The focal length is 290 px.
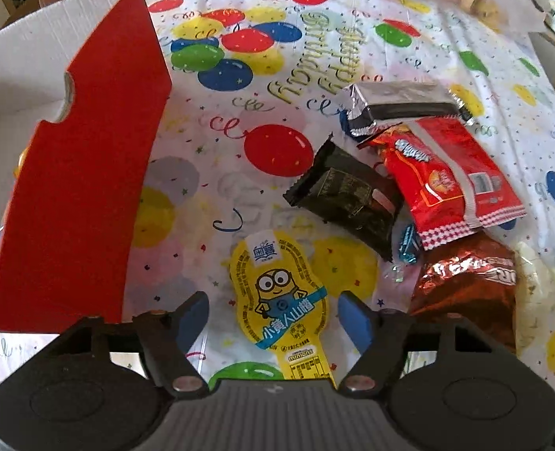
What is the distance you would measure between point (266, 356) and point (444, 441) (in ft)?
0.45

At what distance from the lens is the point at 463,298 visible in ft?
0.41

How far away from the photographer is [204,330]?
16.6cm

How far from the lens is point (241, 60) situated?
0.780 feet

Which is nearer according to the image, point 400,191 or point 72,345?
point 72,345

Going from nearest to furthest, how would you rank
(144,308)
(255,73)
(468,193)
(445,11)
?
(468,193)
(144,308)
(255,73)
(445,11)

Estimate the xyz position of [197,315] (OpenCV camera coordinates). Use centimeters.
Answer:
(-3.4, 3.8, 11.8)

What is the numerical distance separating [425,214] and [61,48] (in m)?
0.30

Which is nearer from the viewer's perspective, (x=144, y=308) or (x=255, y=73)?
(x=144, y=308)

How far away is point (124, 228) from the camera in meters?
0.17

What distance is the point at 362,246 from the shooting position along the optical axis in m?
0.19

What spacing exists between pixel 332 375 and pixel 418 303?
64mm

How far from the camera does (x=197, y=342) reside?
16.4cm

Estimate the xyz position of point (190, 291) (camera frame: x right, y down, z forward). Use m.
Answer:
(-0.054, 0.041, 0.173)

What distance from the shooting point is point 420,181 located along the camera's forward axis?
15.4 cm

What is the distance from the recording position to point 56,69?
0.599ft

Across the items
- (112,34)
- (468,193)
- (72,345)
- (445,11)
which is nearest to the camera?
(72,345)

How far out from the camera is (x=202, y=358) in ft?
0.53

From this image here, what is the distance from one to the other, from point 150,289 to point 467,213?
199 millimetres

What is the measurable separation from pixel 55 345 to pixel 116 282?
106 millimetres

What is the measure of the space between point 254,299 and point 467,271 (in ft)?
0.40

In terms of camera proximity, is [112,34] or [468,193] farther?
[468,193]

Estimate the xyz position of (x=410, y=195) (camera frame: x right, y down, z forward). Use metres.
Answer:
(0.078, -0.018, 0.160)
